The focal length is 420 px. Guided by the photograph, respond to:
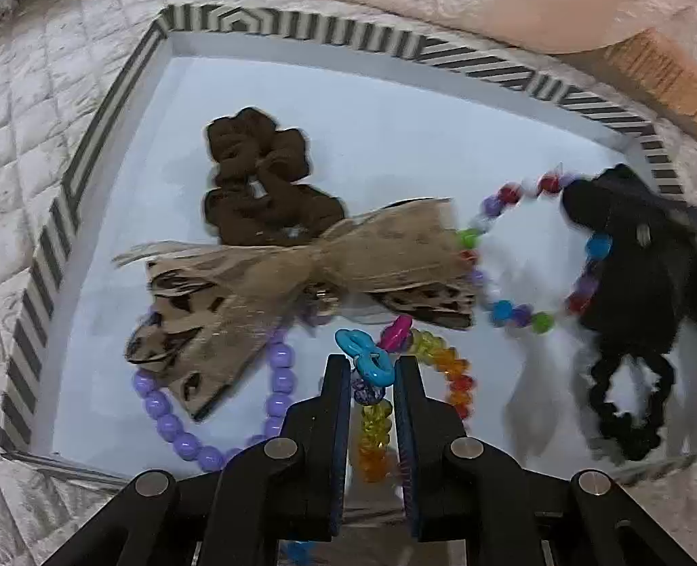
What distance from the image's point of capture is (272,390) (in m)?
0.146

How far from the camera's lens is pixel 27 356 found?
0.110 metres

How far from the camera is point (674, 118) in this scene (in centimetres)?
30.3

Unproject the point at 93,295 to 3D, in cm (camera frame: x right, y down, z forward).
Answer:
(-10.5, 0.6, 14.9)

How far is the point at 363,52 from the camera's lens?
0.209 m

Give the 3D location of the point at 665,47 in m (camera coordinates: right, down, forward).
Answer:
(0.264, -0.197, 0.233)

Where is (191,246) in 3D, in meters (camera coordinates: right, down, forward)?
(-0.049, -0.011, 0.124)

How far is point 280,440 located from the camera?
7.9cm

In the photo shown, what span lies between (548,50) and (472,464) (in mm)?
338

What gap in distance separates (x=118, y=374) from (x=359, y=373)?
0.311 feet

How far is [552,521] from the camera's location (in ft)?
0.197

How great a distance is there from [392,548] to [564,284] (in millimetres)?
149

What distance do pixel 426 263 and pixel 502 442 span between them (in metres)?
0.082

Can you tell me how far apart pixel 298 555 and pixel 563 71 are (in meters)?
0.380

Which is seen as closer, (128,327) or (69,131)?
(128,327)

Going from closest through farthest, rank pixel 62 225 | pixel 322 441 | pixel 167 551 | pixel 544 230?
pixel 167 551, pixel 322 441, pixel 62 225, pixel 544 230

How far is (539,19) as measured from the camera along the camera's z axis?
0.828ft

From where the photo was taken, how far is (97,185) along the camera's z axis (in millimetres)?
153

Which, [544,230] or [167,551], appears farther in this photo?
[544,230]

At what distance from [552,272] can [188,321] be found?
0.170m

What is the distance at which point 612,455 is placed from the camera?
164 mm

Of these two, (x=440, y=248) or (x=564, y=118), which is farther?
(x=564, y=118)

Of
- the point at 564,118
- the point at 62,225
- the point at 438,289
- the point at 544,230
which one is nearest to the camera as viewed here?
the point at 62,225
